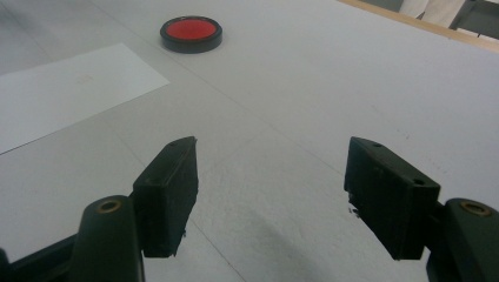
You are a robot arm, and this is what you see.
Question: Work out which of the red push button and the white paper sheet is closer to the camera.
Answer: white paper sheet

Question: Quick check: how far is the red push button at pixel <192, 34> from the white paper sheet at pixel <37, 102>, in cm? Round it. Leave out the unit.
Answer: 16

